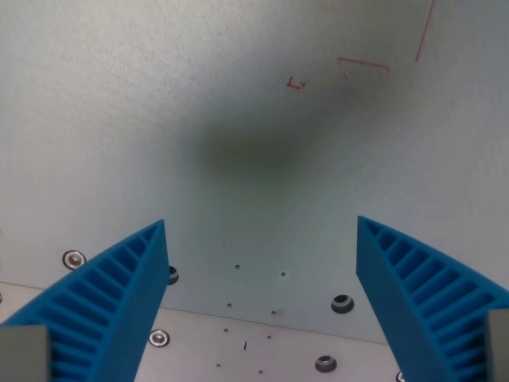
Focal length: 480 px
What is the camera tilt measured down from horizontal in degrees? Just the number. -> 67
